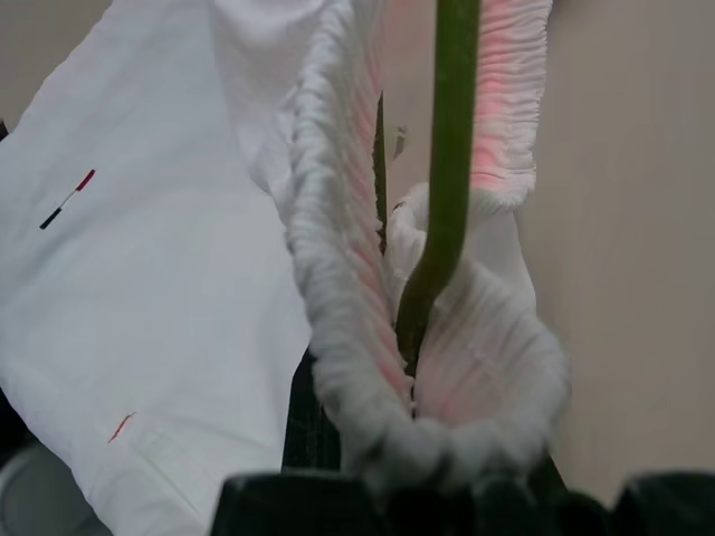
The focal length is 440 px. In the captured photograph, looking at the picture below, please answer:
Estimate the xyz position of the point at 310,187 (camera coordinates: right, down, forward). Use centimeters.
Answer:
(-0.9, -1.7, 9.7)

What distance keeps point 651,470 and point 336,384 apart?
0.18 meters

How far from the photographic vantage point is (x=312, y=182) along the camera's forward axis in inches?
3.80

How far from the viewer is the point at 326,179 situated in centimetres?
10.0

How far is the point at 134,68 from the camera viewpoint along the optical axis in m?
0.42

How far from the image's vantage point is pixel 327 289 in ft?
0.33

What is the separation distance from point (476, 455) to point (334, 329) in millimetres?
39

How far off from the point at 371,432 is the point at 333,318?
26 mm

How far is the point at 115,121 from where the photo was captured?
41.2 centimetres

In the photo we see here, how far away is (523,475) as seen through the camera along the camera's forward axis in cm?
7.7

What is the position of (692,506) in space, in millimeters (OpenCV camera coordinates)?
(40, 29, 52)

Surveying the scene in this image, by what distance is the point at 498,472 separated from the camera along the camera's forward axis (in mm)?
84

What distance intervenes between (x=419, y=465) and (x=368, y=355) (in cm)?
2.5

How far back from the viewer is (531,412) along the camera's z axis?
0.09 metres

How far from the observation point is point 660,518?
51 mm

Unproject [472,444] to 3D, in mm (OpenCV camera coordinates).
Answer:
(24, 36, 88)
